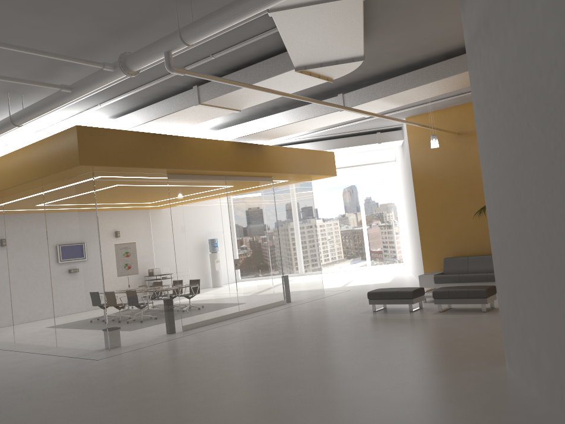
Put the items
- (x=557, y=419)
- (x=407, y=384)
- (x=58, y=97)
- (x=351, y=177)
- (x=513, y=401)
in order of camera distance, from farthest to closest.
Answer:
1. (x=351, y=177)
2. (x=58, y=97)
3. (x=407, y=384)
4. (x=513, y=401)
5. (x=557, y=419)

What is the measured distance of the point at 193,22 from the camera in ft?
18.9

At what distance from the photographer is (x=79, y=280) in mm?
10085

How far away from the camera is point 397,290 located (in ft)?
34.2

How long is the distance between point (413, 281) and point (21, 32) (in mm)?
12294

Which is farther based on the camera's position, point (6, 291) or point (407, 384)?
point (6, 291)

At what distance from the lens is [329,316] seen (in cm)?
1074

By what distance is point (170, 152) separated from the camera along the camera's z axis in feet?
34.6

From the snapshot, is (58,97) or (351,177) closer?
(58,97)

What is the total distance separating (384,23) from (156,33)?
312 centimetres

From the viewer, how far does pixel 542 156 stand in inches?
157

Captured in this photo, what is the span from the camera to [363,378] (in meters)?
6.04

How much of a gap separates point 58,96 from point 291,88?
3552mm

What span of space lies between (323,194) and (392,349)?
50.5ft

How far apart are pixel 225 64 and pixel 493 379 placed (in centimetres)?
585

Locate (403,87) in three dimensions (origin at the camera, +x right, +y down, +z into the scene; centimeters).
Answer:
(214, -221, 941)

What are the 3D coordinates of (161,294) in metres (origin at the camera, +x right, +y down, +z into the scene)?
(-2.42, 1.64, 10.57)

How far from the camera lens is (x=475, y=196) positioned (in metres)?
13.0

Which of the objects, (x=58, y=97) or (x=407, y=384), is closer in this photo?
(x=407, y=384)

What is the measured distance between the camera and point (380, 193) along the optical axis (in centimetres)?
2211

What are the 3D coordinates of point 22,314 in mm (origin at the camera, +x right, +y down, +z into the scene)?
(-5716, 2249, 11599)

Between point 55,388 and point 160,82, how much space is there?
498cm

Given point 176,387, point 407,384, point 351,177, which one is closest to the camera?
point 407,384
